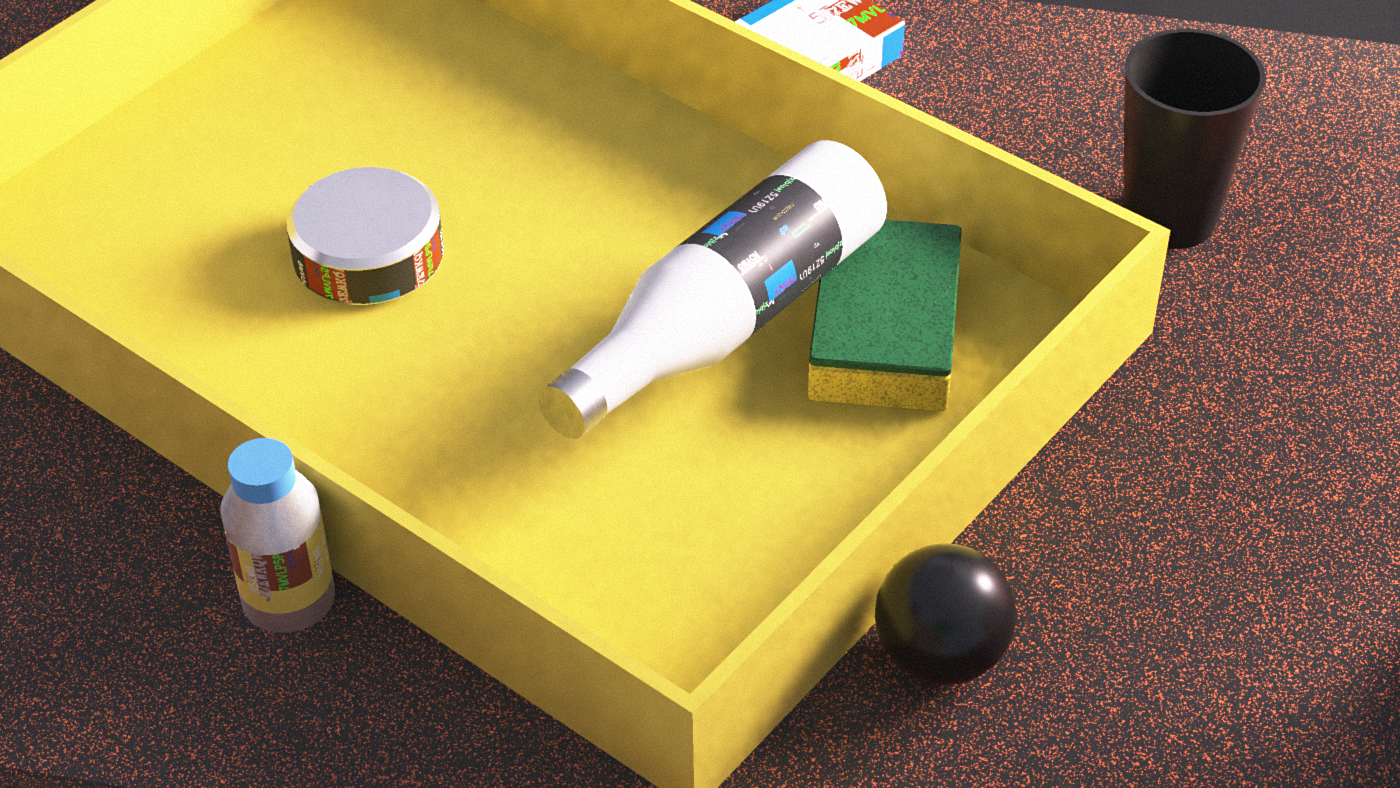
Report the depth value at the ball @ (945, 613). (in m) roughly 1.10 meters
Point (83, 65): less than 2 meters from camera? yes
what's the real distance the cup @ (1183, 144) to the ball @ (945, 613)
(in m) roughly 0.34 meters
Please report the distance between the lens and the cup @ (1183, 144). (in m) roughly 1.30 meters
What is the depth value of the bottle @ (276, 539), in m? roughly 1.13 meters
